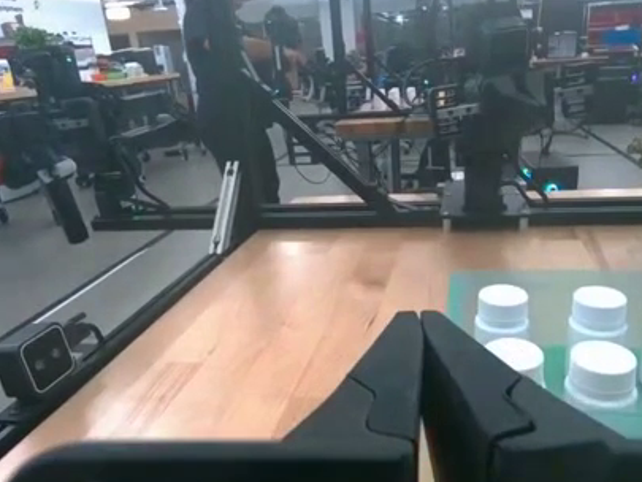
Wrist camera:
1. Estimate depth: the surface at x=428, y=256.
64.5 centimetres
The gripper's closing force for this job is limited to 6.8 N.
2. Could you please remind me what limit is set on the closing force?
The closing force is limited to 6.8 N.
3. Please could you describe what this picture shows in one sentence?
A black gripper reaches over a wooden work surface with four white-capped containers on a green area at the right, while a person in dark clothing stands in a busy workshop behind it.
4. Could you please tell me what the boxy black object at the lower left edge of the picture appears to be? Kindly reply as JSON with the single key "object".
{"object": "camera"}
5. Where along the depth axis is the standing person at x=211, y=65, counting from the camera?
75.8 centimetres
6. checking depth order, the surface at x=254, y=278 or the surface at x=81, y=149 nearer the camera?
The surface at x=254, y=278
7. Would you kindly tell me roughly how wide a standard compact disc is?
A standard compact disc is about 12 centimetres in diameter.
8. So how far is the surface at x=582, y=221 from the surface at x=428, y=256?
24.0 centimetres
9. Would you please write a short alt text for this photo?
A black gripper over a wooden tabletop, with four white-capped containers on the right.
